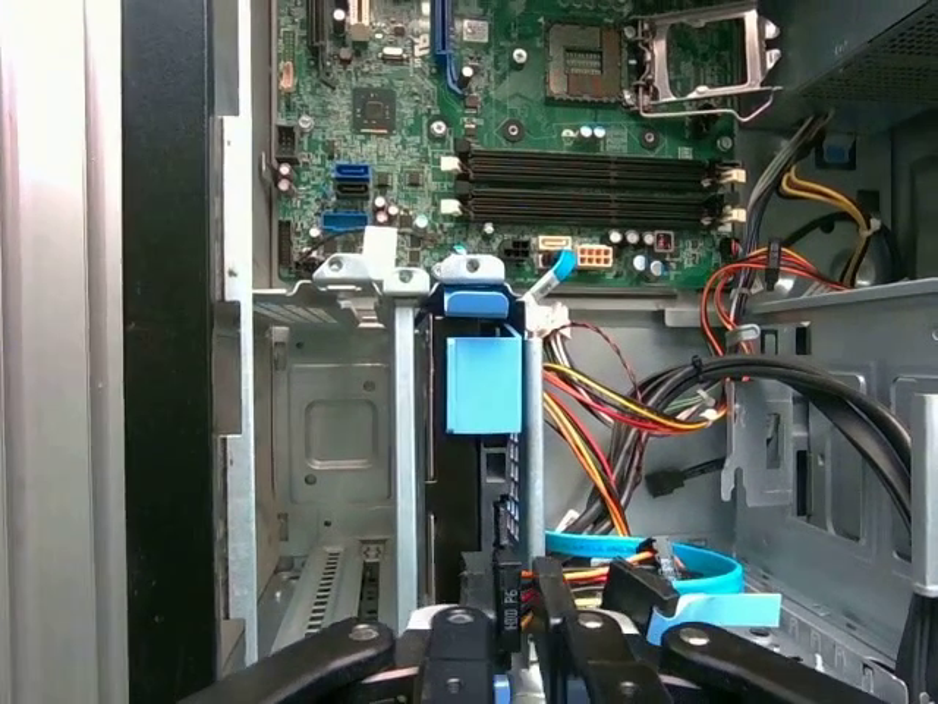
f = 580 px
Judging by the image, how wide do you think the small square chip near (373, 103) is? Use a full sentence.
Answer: Width-wise, the small square chip near (373, 103) comes in at 2.1 cm.
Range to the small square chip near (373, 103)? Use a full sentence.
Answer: The depth at the small square chip near (373, 103) is 28.9 cm.
